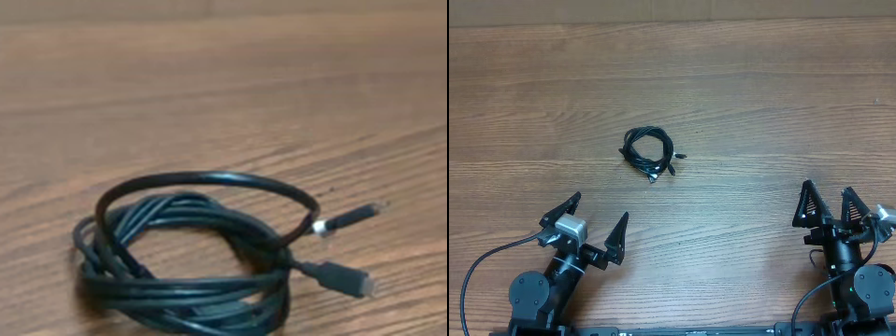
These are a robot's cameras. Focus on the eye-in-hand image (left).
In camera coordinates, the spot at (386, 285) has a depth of 36.0 centimeters.
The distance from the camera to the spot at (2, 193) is 39.1 centimeters.
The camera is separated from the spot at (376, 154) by 47.4 centimeters.
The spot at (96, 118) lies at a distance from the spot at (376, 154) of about 21.4 centimeters.
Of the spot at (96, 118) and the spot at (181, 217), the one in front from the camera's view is the spot at (181, 217).
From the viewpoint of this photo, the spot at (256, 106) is 51.4 centimeters away.
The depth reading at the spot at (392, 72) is 60.4 centimeters.
